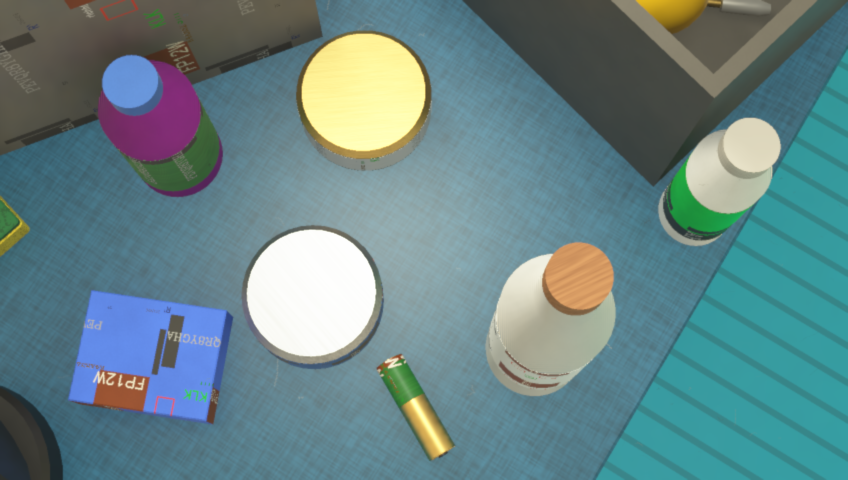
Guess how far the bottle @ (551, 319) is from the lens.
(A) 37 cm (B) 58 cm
B

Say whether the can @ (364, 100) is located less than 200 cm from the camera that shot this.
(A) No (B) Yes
B

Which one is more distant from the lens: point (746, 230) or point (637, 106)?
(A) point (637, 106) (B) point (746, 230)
B

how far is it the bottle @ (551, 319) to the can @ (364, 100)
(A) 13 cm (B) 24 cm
B

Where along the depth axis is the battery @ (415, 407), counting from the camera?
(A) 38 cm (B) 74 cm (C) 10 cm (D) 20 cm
B

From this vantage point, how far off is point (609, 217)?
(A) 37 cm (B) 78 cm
B

